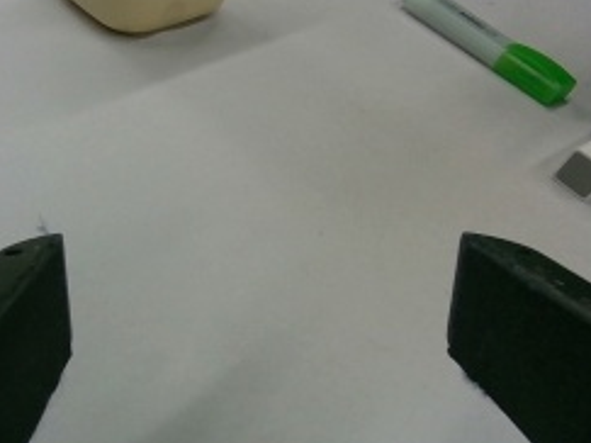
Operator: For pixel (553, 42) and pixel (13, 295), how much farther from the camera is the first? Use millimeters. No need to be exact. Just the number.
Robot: 327
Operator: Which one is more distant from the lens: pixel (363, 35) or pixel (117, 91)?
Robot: pixel (363, 35)
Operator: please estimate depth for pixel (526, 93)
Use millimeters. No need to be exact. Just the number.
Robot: 331
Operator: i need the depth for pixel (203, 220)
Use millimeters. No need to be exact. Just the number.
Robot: 198
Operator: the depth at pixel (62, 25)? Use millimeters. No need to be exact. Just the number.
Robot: 264
